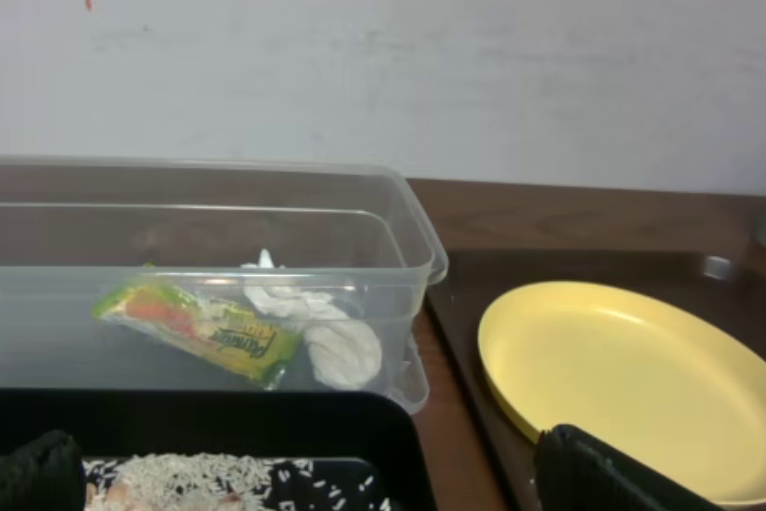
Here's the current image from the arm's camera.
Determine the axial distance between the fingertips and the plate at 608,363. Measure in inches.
8.8
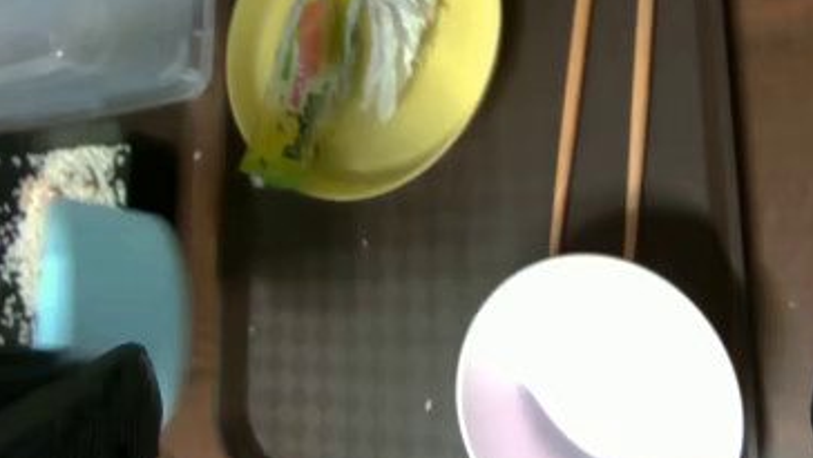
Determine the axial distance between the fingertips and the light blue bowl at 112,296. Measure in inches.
6.5
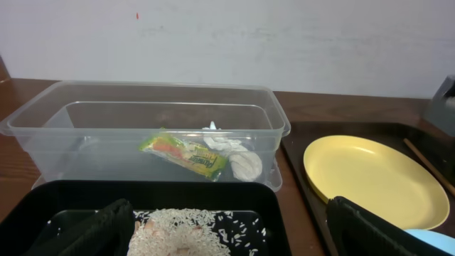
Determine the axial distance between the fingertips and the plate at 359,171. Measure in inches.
8.7
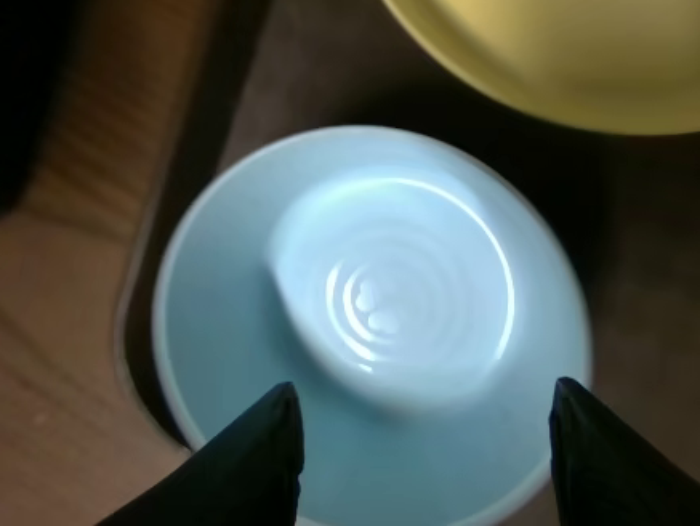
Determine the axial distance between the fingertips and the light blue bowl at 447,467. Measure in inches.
1.6
